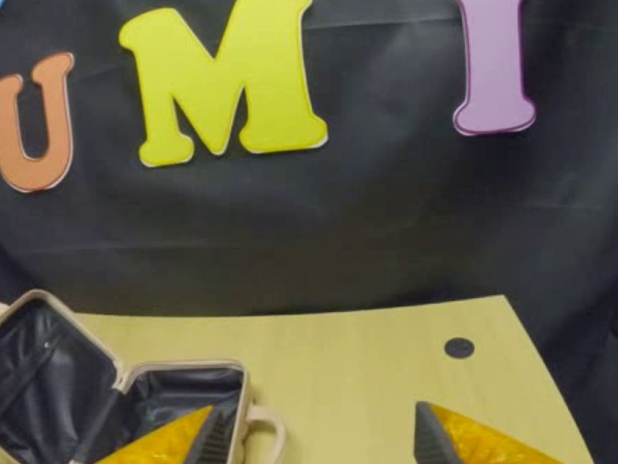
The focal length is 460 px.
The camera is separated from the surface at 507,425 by 539 millimeters.
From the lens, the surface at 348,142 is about 695 millimeters away.
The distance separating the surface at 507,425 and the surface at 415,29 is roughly 691 millimeters.
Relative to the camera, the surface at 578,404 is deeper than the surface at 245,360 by 202 millimeters.
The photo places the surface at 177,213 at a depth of 798 millimeters.
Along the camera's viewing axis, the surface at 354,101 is 665 millimeters out.
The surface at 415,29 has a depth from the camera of 602 millimeters.
